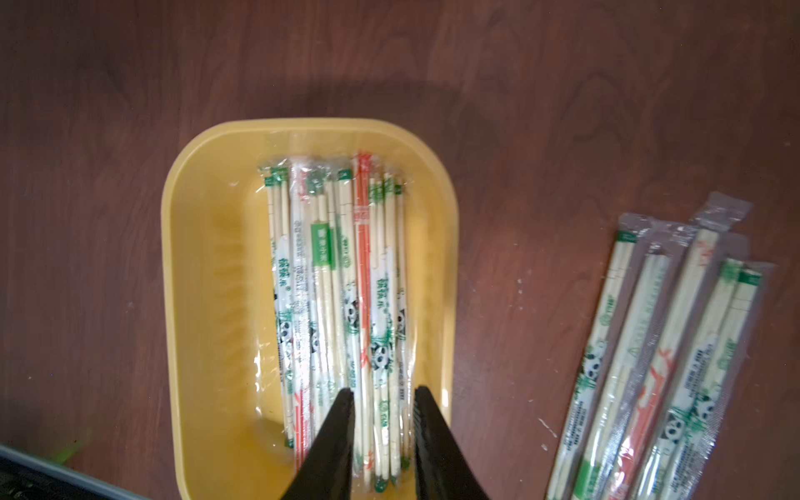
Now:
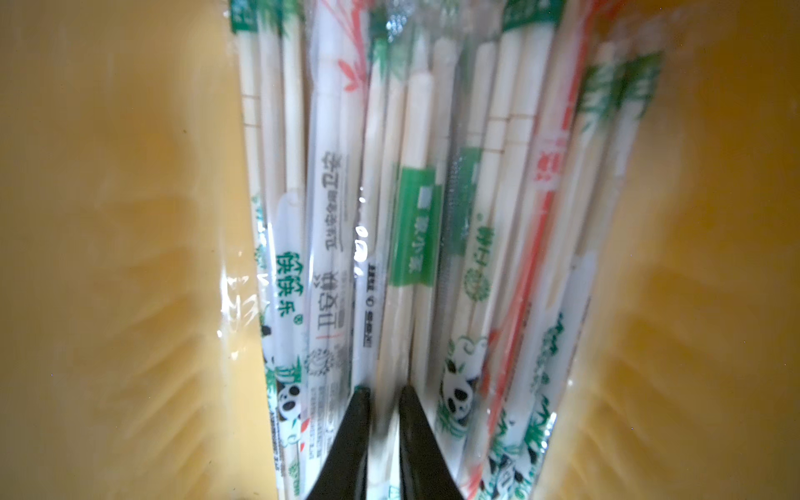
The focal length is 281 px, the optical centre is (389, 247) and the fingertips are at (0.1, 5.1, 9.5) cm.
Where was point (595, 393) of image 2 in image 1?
[423, 317]
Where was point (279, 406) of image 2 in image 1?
[280, 333]
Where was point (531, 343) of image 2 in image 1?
[373, 285]
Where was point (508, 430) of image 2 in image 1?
[373, 328]
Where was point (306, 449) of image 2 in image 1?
[293, 357]
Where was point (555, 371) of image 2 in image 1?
[389, 300]
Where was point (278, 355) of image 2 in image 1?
[280, 306]
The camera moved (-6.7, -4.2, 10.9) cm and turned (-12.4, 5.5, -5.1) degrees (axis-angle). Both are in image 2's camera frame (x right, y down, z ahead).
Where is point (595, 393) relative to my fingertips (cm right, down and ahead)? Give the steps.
Same point in image 1: (423, 317)
Lens distortion: small
With the camera's turn undone = (423, 317) rotated by (12.4, -5.5, 5.1) degrees = (392, 256)
Disparity in x = 392 − 595 = -203 px
Pixels from centre = 392 − 389 = 3 px
Depth = (focal length × move right − pixels from centre × move ahead) / disparity = (281 × (-6.7) − 3 × 10.9) / (-203) = (-1882.7 − 32.7) / (-203) = -1915.4 / (-203) = 9.4 cm
Right of the camera ≈ 6.9 cm
Down from the camera ≈ 4.6 cm
Offset = (right, down, depth) − fingertips = (6.9, 4.6, 9.4) − (0.1, 5.1, 9.5) = (6.8, -0.5, -0.1) cm
Between the fingers? no
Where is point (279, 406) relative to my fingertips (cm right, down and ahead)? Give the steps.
Same point in image 1: (280, 333)
Lens distortion: small
With the camera's turn undone = (280, 333) rotated by (12.4, -5.5, 5.1) degrees = (248, 261)
Disparity in y = 261 − 406 = -145 px
Pixels from centre = 261 − 247 = 14 px
Depth = (focal length × move down − pixels from centre × move ahead) / disparity = (281 × (-4.2) − 14 × 10.9) / (-145) = (-1180.2 − 152.6) / (-145) = -1332.8 / (-145) = 9.2 cm
Right of the camera ≈ -3.6 cm
Down from the camera ≈ 4.9 cm
Offset = (right, down, depth) − fingertips = (-3.6, 4.9, 9.2) − (0.1, 5.1, 9.5) = (-3.7, -0.2, -0.3) cm
Between the fingers? maybe
